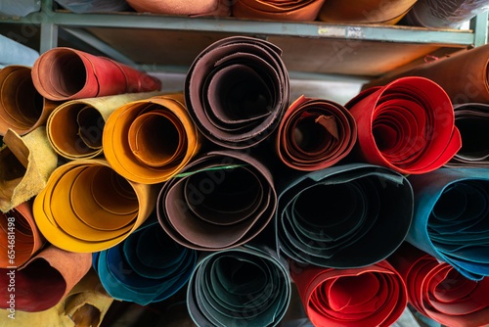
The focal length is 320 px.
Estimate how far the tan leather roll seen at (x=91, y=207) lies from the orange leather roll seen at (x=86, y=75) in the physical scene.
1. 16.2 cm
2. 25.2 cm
1.
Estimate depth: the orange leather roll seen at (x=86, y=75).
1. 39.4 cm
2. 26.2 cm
1.
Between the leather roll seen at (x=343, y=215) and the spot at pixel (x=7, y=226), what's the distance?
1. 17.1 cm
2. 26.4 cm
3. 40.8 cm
3.
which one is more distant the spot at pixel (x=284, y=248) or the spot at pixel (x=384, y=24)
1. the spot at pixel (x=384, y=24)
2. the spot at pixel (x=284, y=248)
1.
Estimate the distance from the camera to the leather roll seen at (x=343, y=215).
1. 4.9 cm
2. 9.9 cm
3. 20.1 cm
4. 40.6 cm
4.
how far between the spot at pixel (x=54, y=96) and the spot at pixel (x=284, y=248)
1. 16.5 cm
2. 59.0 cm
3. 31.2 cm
3.
